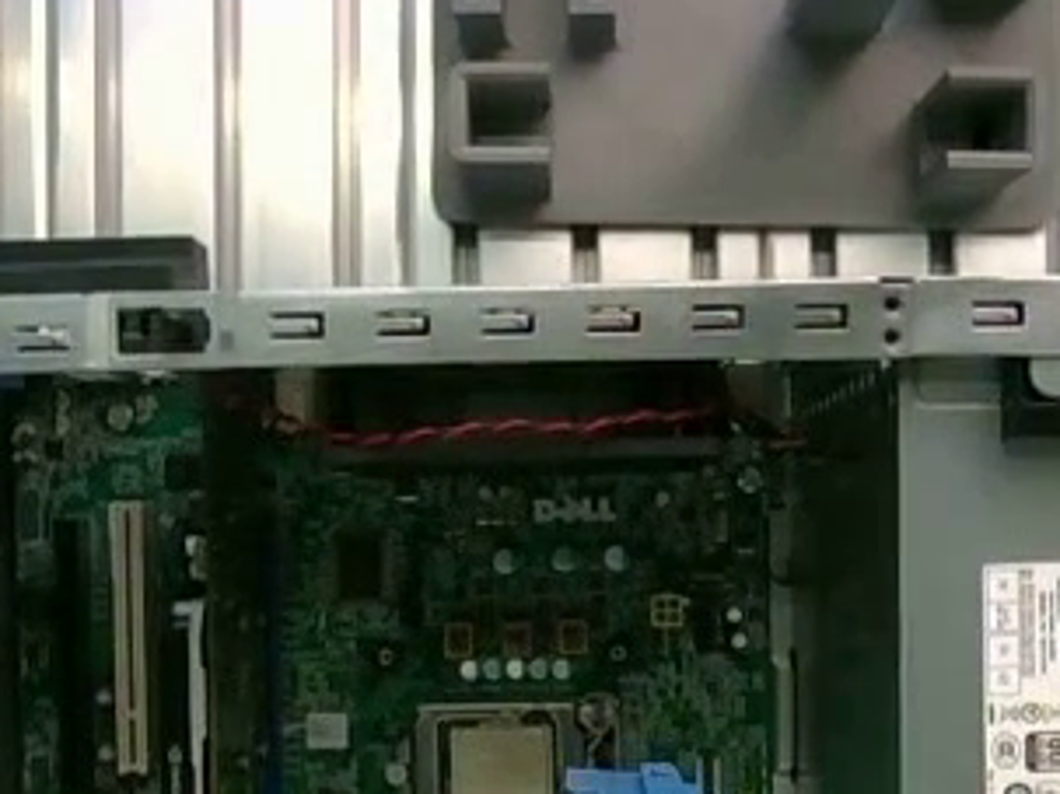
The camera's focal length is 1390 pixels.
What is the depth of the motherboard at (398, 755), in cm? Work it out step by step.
Real size ≈ 24.4 cm
Edges: (22, 755), (774, 755)
Apparent size = 774 - 22 = 752 px
Distance from the camera = focal length · real size / apparent size = 1390 · 24.4 / 752 = 45.1 cm
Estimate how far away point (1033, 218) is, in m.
0.46
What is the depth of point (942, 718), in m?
0.31
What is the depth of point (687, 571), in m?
0.45
